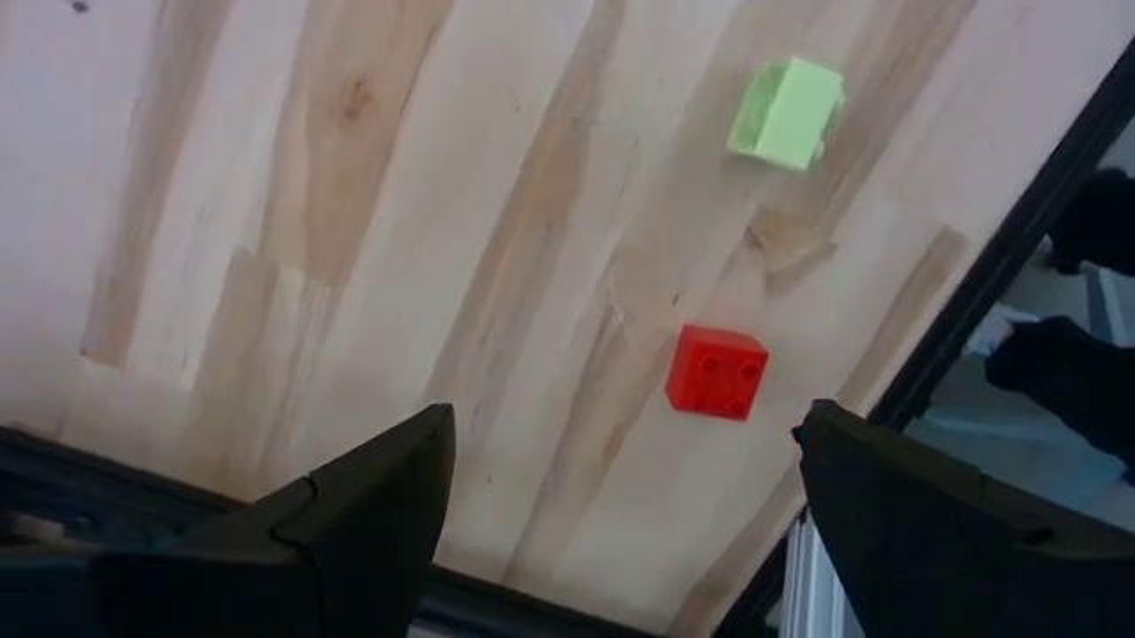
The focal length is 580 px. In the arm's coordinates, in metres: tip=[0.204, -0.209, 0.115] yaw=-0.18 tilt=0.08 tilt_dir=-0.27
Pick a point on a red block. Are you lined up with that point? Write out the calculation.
Red block: at (719, 371)
Going straight down, the gripper lands at: (573, 262)
Gap right in the image ≈ 0.055 m
Gap up in the image ≈ -0.039 m
Image right, in the arm's axes = (cos(yaw), sin(yaw)) = (cos(-0.18), sin(-0.18)) = (0.984, -0.179)
Image up, in the arm's axes = (-sin(yaw), cos(yaw)) = (0.179, 0.984)
Move = gap right · image right + gap up · image up = 0.055 · (0.984, -0.179) + (-0.039) · (0.179, 0.984) = (0.047, -0.048) m
Target = tip + move = (0.204, -0.209) + (0.047, -0.048) = (0.251, -0.257) m
Distance to move = √(0.047² + (-0.048)²) = 0.067 m
Lined up (within 0.02 m)? 0.067 ≥ 0.02, so no
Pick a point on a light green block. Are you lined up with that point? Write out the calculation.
Light green block: at (784, 110)
Going straight down, the gripper lands at: (573, 262)
Gap right in the image ≈ 0.066 m
Gap up in the image ≈ 0.057 m
Image right, in the arm's axes = (cos(yaw), sin(yaw)) = (cos(-0.18), sin(-0.18)) = (0.984, -0.179)
Image up, in the arm's axes = (-sin(yaw), cos(yaw)) = (0.179, 0.984)
Move = gap right · image right + gap up · image up = 0.066 · (0.984, -0.179) + 0.057 · (0.179, 0.984) = (0.075, 0.044) m
Target = tip + move = (0.204, -0.209) + (0.075, 0.044) = (0.279, -0.165) m
Distance to move = √(0.075² + 0.044²) = 0.087 m
Lined up (within 0.02 m)? 0.087 ≥ 0.02, so no
